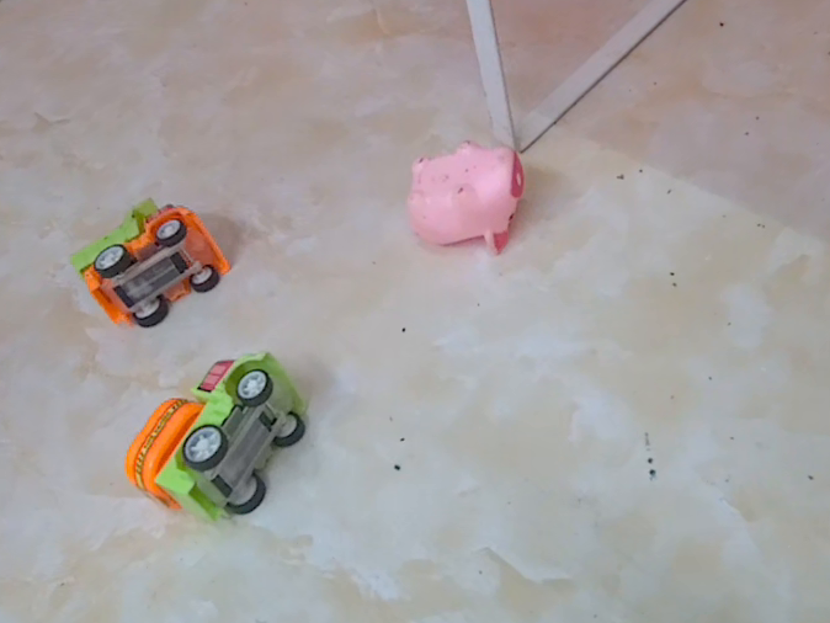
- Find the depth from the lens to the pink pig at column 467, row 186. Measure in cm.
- Estimated at 28.7 centimeters.
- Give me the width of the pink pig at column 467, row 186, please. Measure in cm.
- Close to 3.9 centimeters.
